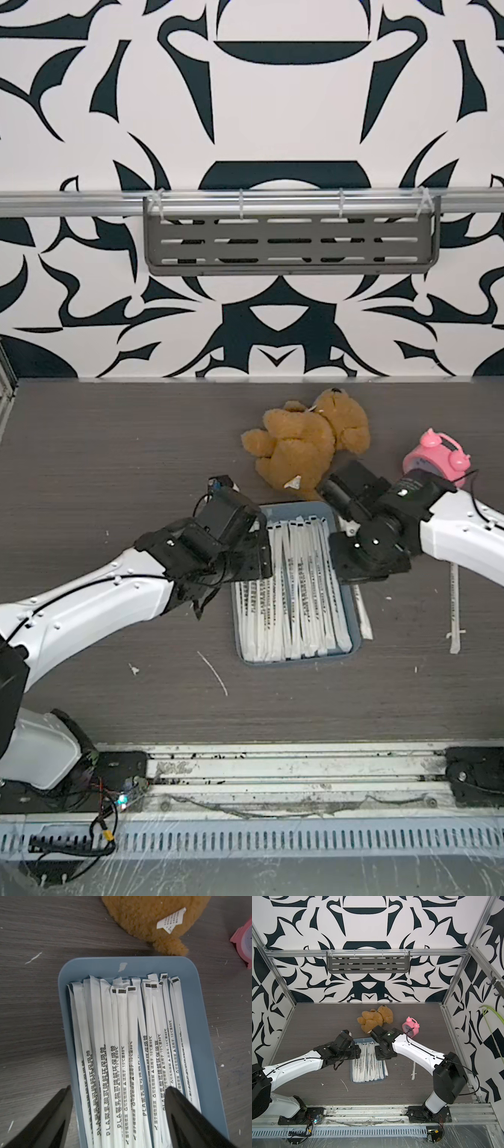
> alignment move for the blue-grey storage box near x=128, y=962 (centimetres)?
It needs 1.6 cm right and 6.7 cm up.
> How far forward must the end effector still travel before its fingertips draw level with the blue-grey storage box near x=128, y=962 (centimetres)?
12.1 cm along the approach axis.
